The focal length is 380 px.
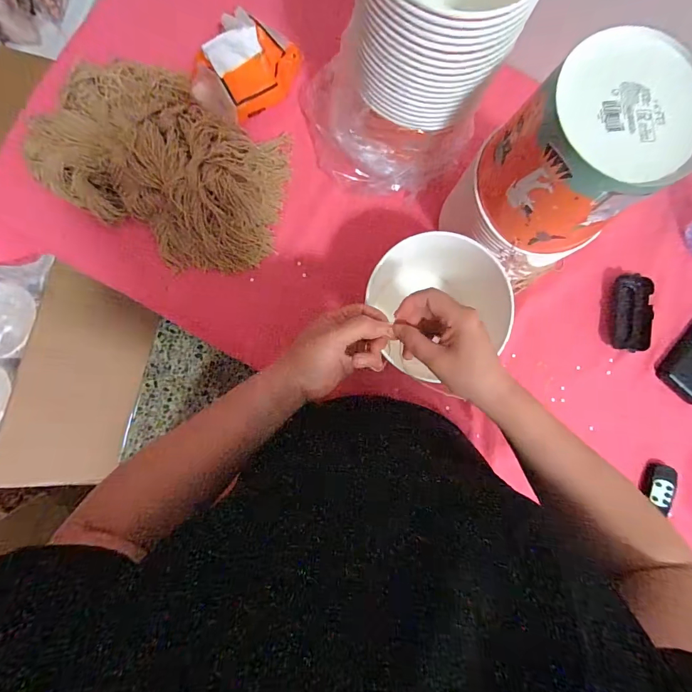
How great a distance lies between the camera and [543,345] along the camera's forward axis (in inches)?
21.37

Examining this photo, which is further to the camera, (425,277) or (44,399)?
(44,399)

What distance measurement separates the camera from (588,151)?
0.894 feet

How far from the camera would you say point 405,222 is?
21.86 inches

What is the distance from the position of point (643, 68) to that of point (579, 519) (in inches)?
14.62

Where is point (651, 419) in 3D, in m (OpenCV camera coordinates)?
(0.447, 0.104, 0.539)

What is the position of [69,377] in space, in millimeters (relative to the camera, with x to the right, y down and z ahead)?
(-617, 65, 882)

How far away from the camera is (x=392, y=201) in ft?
1.758

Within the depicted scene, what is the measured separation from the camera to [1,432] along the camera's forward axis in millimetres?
814

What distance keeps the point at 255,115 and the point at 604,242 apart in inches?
20.99

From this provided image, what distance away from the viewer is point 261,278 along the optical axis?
0.544m

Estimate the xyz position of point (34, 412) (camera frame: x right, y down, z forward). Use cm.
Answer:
(-66.3, 13.5, 85.0)

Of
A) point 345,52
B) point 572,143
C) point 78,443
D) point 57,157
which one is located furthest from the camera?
point 78,443

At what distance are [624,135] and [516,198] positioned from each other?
9.2 cm

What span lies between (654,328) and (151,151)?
720 mm

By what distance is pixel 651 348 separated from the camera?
525mm

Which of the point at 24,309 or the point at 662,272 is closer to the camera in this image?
the point at 662,272

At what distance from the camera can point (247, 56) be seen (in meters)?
0.471

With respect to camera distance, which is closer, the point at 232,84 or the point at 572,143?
the point at 572,143

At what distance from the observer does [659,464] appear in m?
0.531

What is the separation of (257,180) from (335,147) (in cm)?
11.8

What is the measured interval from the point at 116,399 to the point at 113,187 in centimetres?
61.7

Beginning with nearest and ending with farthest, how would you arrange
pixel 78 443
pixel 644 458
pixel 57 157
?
pixel 57 157 → pixel 644 458 → pixel 78 443
